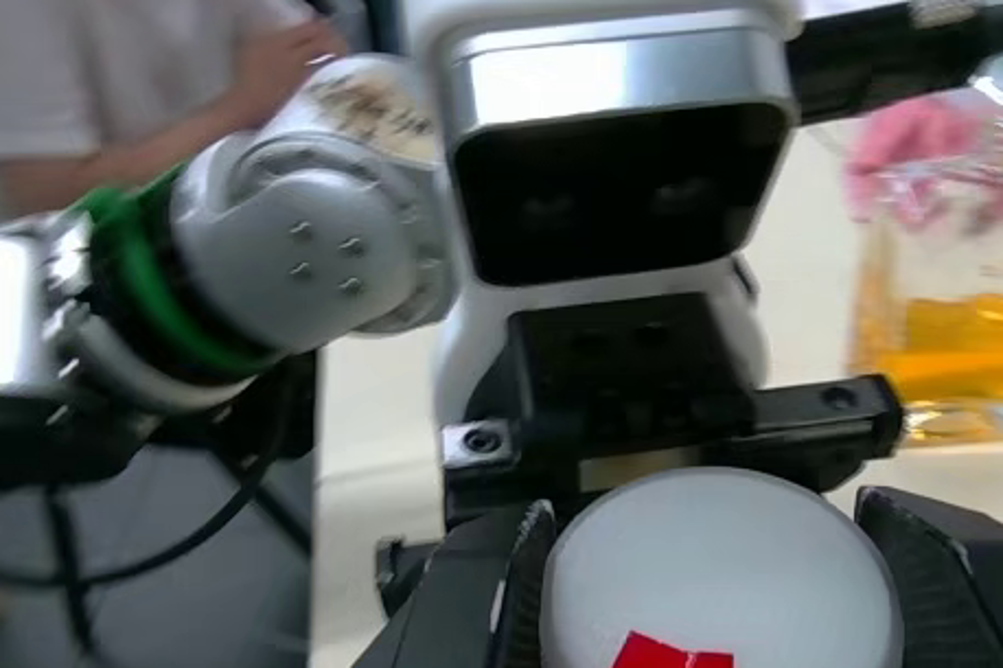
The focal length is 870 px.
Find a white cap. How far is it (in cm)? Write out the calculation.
Position in the image: (730, 561)
Opposite edges: (546, 665), (898, 665)
Apparent span = 898 - 546 = 352 px
True span ~ 3.3 cm
Depth = focal length * true span / apparent span = 870 * 3.3 / 352 = 8.2 cm
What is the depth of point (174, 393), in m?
0.245
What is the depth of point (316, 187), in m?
0.199
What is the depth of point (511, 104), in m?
0.091
